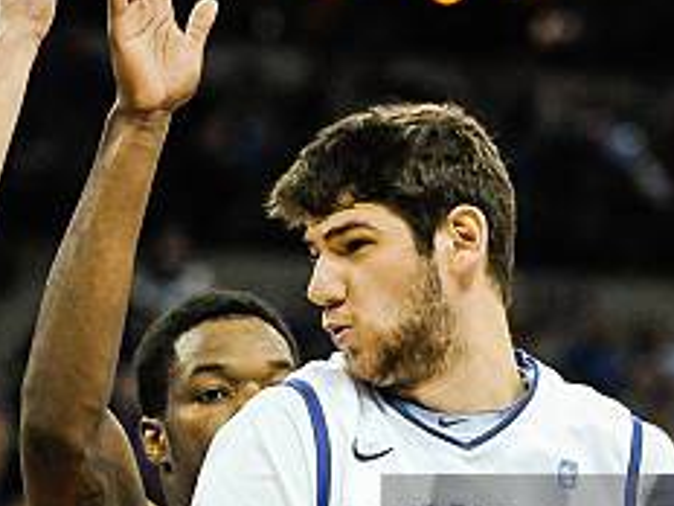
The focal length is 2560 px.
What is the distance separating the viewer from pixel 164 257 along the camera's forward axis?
1676 cm

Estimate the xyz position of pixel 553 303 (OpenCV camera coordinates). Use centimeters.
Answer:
(166, 39, 1977)

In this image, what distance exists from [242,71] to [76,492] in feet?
55.4

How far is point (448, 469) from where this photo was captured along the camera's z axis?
391 cm

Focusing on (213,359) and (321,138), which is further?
(213,359)

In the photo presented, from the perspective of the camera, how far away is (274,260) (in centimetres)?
1911

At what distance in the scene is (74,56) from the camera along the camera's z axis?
19404 mm

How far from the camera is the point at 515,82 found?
74.2 ft

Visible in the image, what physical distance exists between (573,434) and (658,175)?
59.4ft

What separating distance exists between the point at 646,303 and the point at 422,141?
55.8ft

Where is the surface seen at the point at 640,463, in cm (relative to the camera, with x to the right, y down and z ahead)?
(48, 33, 408)

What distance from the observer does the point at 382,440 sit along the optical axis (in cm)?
391

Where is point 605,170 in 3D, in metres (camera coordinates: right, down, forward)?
(2.23, -0.69, 21.49)

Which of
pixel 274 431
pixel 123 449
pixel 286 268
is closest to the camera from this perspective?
pixel 274 431

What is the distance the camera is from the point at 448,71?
22.3 metres

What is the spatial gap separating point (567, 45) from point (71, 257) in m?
19.2

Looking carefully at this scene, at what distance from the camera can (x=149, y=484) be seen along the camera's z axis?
8782 millimetres

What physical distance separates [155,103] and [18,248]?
1393 centimetres

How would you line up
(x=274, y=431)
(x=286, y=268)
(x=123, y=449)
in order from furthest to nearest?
1. (x=286, y=268)
2. (x=123, y=449)
3. (x=274, y=431)

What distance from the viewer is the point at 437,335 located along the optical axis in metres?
3.98

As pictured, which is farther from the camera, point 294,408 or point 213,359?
point 213,359

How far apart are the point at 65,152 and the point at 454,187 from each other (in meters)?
14.8

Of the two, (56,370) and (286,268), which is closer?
(56,370)
